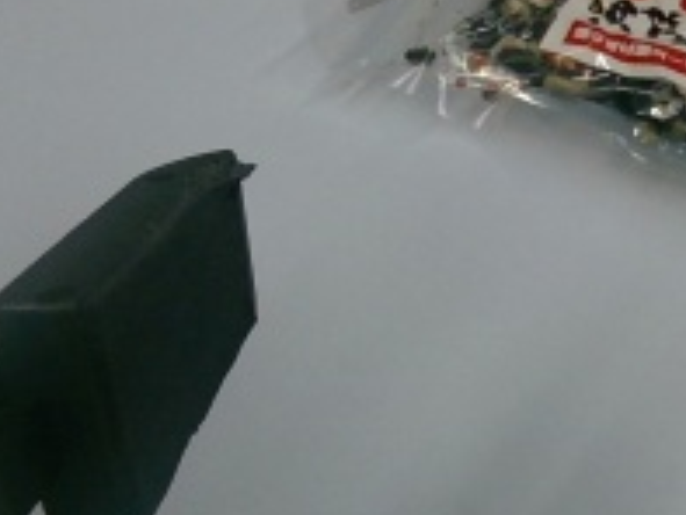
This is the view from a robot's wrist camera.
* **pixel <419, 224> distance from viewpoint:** 8.9 inches
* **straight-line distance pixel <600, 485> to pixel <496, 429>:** 1.1 inches
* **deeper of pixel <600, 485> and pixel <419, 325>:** Pixel <419, 325>
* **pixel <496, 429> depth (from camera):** 7.4 inches
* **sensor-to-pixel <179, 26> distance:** 11.1 inches
